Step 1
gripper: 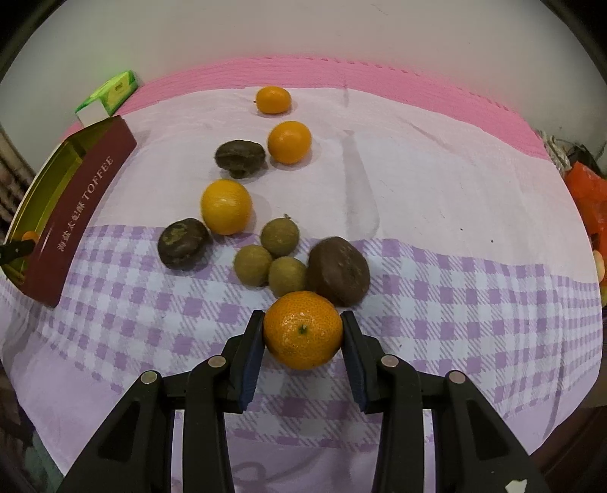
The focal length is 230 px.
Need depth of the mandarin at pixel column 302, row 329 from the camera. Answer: Approximately 0.099 m.
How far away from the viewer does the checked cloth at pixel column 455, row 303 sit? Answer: Approximately 0.142 m.
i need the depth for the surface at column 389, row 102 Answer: Approximately 0.251 m.
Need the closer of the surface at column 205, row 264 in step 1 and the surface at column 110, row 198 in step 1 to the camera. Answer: The surface at column 205, row 264 in step 1.
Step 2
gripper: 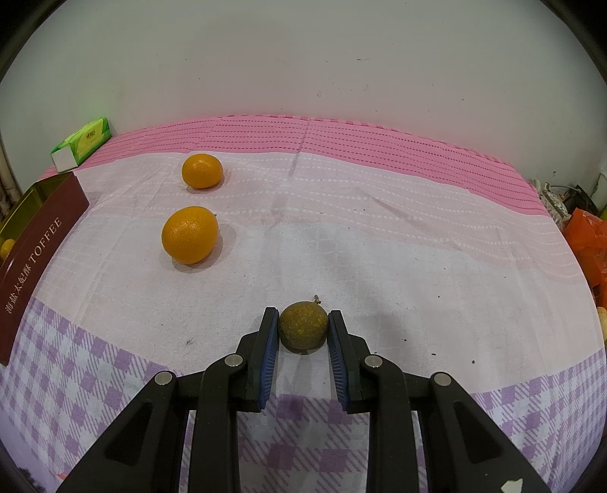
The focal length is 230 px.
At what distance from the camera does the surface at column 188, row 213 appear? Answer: Approximately 0.136 m.
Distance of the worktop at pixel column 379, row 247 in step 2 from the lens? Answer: Approximately 0.167 m.
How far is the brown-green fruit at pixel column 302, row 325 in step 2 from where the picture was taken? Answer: Approximately 0.107 m.
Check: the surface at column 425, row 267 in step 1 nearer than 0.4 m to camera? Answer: Yep.
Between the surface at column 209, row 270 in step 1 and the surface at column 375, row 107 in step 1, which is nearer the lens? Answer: The surface at column 209, row 270 in step 1.
